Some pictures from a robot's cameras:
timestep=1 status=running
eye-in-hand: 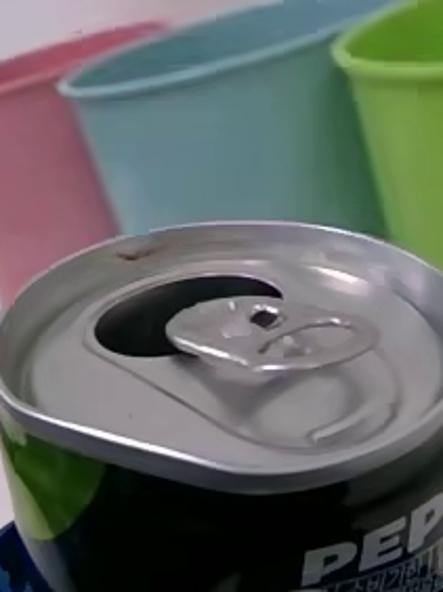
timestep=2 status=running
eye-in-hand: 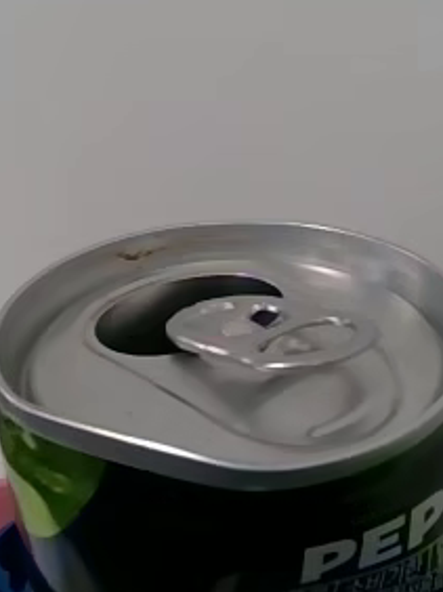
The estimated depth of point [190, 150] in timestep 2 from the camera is 27.0cm.
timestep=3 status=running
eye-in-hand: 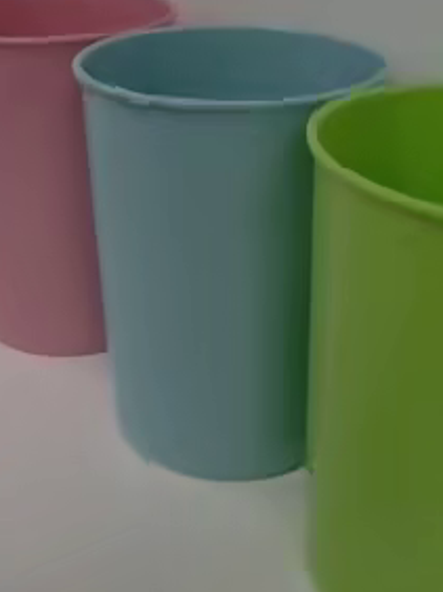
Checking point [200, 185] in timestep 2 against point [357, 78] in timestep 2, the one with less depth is point [357, 78] in timestep 2.
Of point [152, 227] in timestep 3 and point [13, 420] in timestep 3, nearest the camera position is point [152, 227] in timestep 3.
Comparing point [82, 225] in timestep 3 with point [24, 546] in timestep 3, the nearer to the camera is point [24, 546] in timestep 3.
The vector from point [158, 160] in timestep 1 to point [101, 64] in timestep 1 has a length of 11.1cm.
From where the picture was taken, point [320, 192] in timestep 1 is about 32.1cm away.
